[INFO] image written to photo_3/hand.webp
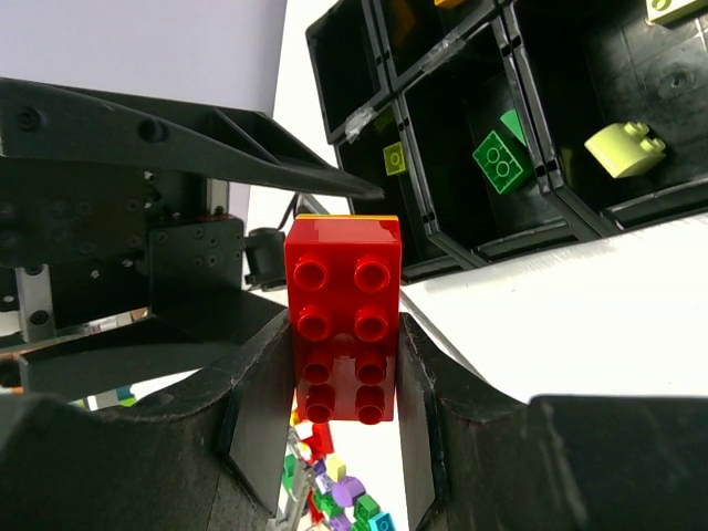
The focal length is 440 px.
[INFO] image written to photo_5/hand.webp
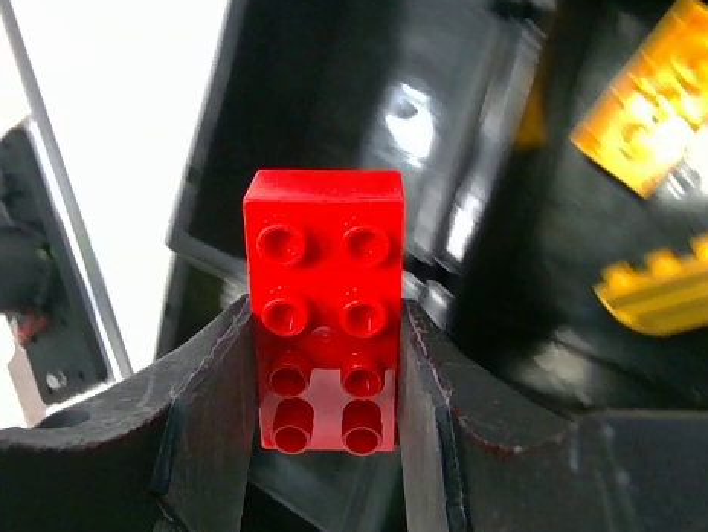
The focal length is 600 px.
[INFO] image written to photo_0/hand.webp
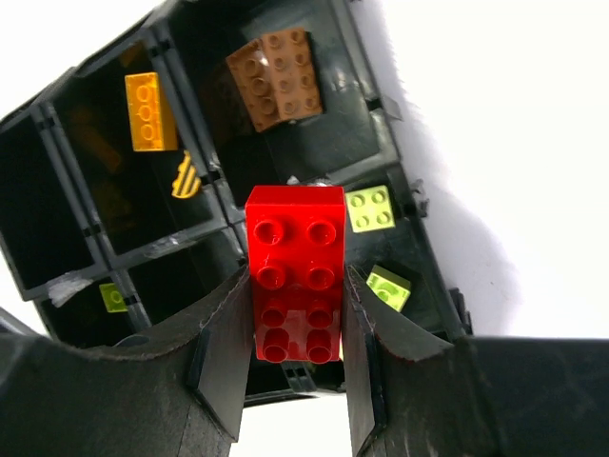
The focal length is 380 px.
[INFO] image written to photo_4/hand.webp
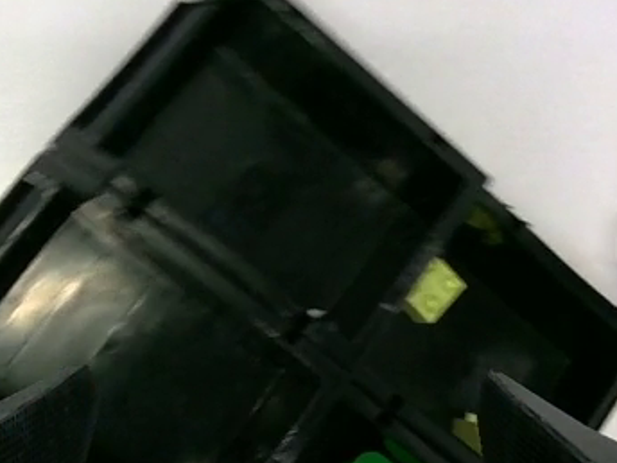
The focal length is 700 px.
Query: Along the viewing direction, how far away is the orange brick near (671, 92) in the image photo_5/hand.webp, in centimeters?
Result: 21.8 cm
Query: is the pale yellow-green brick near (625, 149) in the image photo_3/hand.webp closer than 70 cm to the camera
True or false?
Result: true
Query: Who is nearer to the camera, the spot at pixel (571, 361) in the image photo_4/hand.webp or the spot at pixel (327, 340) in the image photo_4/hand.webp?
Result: the spot at pixel (327, 340) in the image photo_4/hand.webp
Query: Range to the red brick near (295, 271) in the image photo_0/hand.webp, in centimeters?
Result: 13.2 cm
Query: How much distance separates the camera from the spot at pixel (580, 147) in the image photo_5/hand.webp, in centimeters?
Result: 23.7 cm
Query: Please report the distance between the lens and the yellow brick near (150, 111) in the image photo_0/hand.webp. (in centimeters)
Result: 31.6 cm
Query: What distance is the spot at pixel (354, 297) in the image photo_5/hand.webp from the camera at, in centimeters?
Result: 12.9 cm
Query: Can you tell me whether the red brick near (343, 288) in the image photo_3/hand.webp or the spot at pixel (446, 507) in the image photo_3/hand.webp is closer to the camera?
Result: the spot at pixel (446, 507) in the image photo_3/hand.webp
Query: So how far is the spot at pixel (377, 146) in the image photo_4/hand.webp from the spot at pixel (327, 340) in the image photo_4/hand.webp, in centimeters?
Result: 11.8 cm
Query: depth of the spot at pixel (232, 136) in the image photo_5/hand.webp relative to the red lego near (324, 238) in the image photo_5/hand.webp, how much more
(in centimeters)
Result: 13.2 cm
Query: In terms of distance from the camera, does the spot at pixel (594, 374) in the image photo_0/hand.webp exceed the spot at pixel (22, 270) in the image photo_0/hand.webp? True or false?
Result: false
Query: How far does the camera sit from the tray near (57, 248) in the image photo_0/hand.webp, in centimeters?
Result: 37.2 cm
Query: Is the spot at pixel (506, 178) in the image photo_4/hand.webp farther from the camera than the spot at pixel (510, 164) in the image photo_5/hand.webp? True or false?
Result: true
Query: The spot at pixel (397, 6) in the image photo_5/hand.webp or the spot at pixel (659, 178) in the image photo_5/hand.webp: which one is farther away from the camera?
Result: the spot at pixel (397, 6) in the image photo_5/hand.webp
